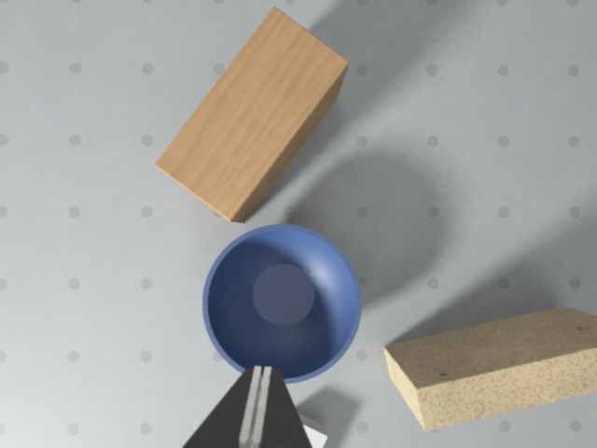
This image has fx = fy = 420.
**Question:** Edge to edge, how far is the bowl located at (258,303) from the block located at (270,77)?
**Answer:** Roughly 0.008 m

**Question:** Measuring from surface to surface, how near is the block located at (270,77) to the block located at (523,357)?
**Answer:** Roughly 0.132 m

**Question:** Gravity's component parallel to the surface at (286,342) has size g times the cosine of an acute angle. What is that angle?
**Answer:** Roughly 48°

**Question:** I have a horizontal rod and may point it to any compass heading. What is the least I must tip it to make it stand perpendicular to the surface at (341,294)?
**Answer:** Roughly 36°

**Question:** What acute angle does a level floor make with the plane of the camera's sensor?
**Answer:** Roughly 1°

